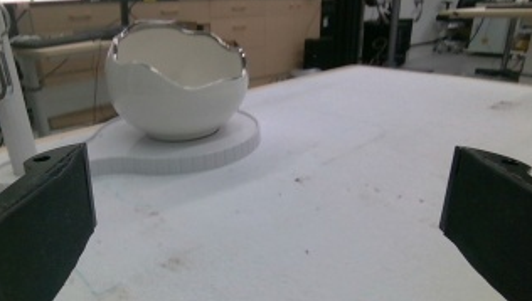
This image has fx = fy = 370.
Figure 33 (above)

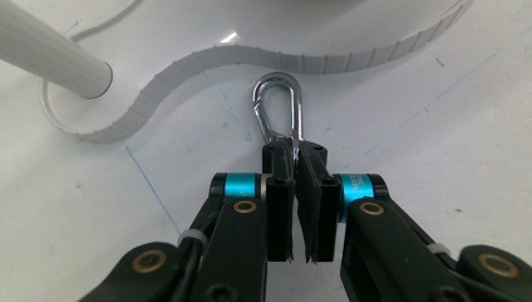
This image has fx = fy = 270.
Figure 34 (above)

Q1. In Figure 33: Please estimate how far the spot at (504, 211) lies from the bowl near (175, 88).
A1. 25.0 cm or so.

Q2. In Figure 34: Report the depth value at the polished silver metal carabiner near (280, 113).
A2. Approximately 13.1 cm.

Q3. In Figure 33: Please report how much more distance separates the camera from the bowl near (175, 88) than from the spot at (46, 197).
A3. 22.4 cm.

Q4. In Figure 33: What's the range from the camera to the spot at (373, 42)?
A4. Estimated at 379.2 cm.

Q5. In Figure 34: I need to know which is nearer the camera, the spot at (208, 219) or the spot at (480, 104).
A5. The spot at (208, 219) is closest.

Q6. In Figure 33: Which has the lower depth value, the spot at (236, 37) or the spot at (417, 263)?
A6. The closer one is the spot at (417, 263).

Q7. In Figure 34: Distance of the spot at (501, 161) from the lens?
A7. Somewhere near 11.3 cm.

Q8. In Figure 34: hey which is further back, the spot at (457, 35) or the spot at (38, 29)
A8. My answer is the spot at (457, 35).

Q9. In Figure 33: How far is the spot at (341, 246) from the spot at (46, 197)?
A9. My estimate is 18.3 cm.

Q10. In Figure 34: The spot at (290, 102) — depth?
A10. Maybe 13.1 cm.

